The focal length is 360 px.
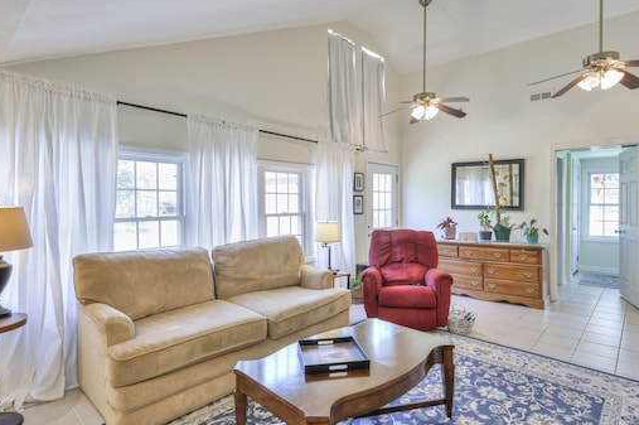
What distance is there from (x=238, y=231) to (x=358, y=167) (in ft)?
7.90

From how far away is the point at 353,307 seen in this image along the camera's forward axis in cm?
468

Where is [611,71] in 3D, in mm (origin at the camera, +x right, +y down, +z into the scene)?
(2225, -1075, 2668)

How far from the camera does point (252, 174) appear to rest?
399 centimetres

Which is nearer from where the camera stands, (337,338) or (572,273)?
(337,338)

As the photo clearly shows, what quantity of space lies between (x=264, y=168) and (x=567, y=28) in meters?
4.36

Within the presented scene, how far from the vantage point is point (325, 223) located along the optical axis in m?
4.28

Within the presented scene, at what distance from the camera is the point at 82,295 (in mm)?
2538

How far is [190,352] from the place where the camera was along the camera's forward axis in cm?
231

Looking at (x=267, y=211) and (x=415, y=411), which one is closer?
(x=415, y=411)

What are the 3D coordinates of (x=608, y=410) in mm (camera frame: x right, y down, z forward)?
(1864, 1277, 2288)

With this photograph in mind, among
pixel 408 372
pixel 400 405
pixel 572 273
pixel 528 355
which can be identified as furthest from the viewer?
pixel 572 273

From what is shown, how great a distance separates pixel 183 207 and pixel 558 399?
11.4 ft

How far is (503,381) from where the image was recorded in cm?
267

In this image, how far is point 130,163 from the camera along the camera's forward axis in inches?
129

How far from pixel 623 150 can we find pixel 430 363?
5043mm

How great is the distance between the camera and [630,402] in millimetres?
2361

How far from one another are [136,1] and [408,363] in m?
2.55

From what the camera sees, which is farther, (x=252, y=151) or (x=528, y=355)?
(x=252, y=151)

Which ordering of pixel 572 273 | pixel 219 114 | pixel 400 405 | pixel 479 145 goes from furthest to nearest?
pixel 572 273
pixel 479 145
pixel 219 114
pixel 400 405

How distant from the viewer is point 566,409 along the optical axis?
2.31 meters

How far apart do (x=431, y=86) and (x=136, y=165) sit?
186 inches

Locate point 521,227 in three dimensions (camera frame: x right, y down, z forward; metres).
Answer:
(2.89, 0.22, 5.08)
